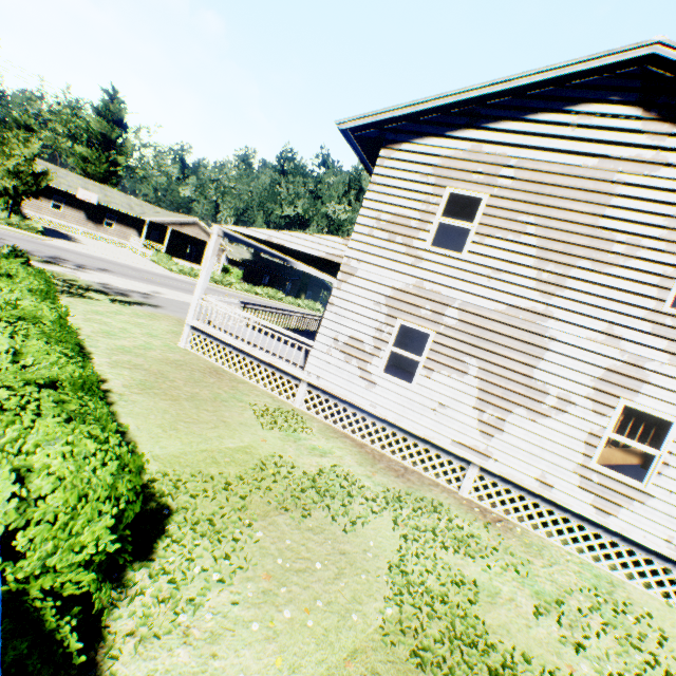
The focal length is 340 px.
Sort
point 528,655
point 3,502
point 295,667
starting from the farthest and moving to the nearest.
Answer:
1. point 528,655
2. point 295,667
3. point 3,502

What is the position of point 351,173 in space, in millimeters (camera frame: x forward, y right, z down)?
(49781, 1945, -24191)

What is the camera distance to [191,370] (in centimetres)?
1012

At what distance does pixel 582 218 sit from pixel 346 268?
556 centimetres

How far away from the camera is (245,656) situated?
3256mm

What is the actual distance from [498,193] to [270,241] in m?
6.46

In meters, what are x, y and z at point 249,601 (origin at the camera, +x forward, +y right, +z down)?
(3.80, -0.99, 2.96)

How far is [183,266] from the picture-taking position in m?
35.9

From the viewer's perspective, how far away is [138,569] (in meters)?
3.71

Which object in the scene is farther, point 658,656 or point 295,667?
point 658,656

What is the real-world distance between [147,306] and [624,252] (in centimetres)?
1773

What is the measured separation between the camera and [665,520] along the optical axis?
669cm

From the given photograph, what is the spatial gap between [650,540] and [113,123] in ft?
218

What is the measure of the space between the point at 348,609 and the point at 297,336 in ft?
23.2

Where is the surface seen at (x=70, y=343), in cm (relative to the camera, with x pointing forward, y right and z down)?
(461, -365, 8)

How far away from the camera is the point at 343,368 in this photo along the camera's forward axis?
31.2 ft

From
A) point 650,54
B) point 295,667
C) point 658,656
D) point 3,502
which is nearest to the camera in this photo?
point 3,502

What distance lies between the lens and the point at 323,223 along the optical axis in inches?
1757

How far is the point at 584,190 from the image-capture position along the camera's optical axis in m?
7.36

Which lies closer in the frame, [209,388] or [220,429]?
[220,429]

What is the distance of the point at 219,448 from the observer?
6574mm

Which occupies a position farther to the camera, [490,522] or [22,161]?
[22,161]

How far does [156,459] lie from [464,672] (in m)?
5.10
